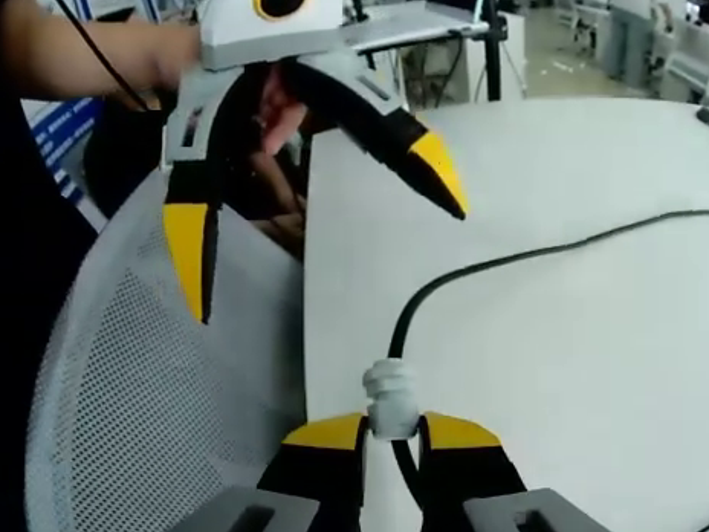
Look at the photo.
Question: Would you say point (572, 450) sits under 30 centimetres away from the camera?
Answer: Yes.

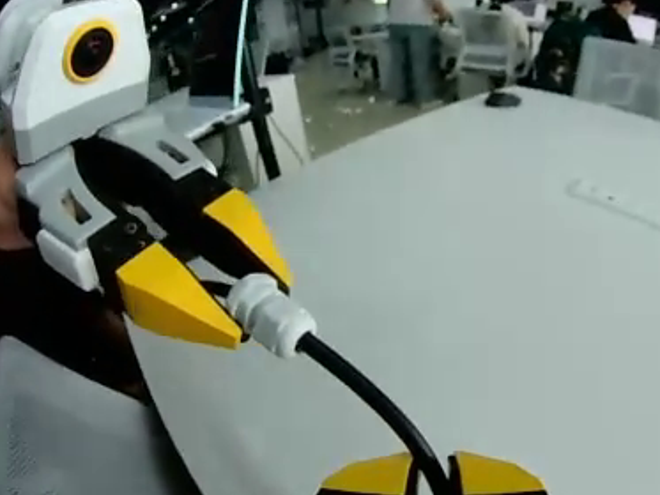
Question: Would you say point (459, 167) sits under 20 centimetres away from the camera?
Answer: No.

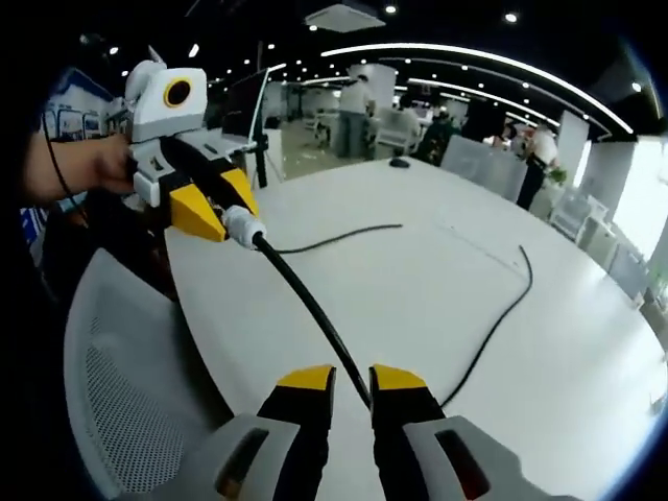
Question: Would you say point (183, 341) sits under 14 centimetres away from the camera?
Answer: No.

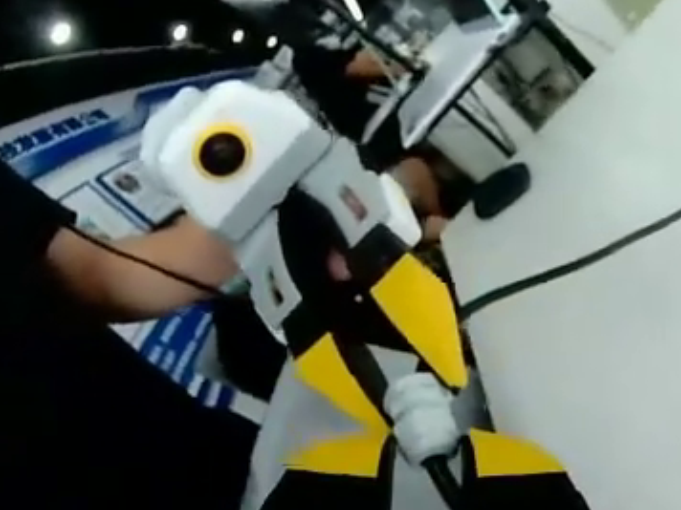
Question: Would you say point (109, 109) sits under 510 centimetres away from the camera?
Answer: Yes.

